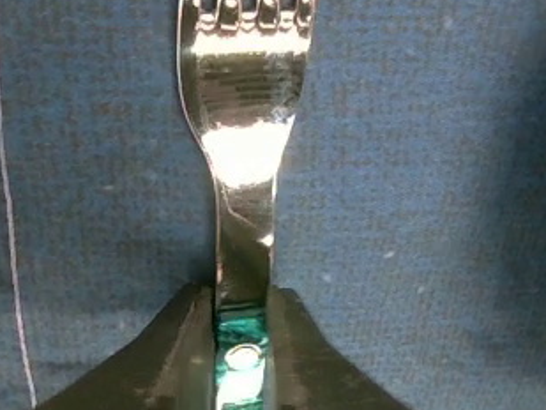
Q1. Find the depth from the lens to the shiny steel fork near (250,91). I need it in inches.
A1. 4.9 in

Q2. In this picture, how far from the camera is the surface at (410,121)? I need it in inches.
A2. 5.4 in

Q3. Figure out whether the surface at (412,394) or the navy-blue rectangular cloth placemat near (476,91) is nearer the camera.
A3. The navy-blue rectangular cloth placemat near (476,91)

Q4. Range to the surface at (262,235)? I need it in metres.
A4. 0.141 m

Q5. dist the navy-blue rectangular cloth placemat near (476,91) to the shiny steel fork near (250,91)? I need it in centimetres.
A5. 4.7 cm

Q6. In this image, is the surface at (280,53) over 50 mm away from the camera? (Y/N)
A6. Y

